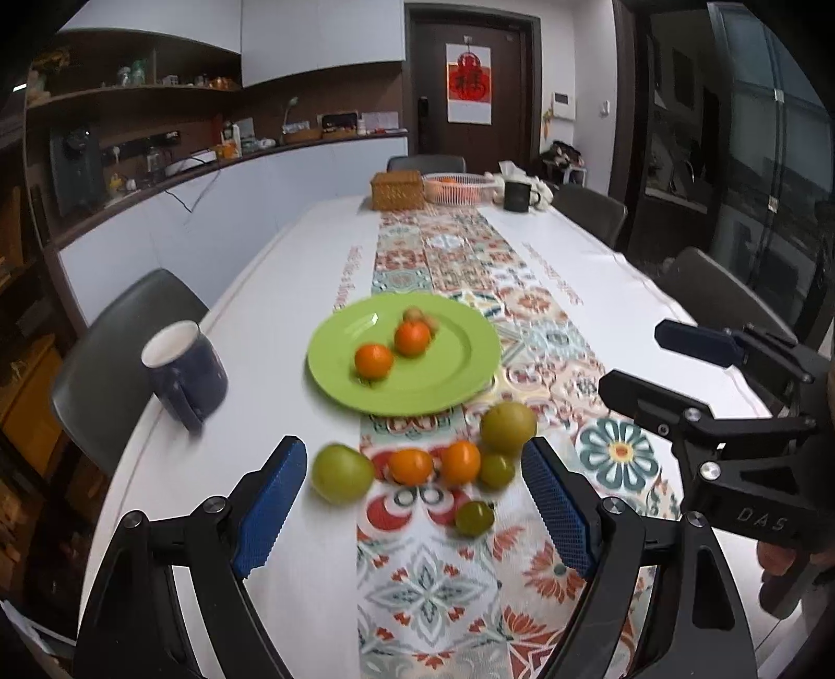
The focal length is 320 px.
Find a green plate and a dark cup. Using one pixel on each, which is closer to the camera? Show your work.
Green plate: at (459, 361), depth ≈ 35.3 cm
Dark cup: at (517, 191), depth ≈ 84.8 cm
Compare the depths: 35.3 < 84.8
Closer: green plate
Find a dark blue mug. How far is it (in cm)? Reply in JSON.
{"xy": [187, 373], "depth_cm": 26.1}
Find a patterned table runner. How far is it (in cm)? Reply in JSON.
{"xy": [448, 607], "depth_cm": 16.7}
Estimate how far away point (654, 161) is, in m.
1.691
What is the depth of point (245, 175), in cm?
133.2
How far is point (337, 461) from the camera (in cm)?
21.4
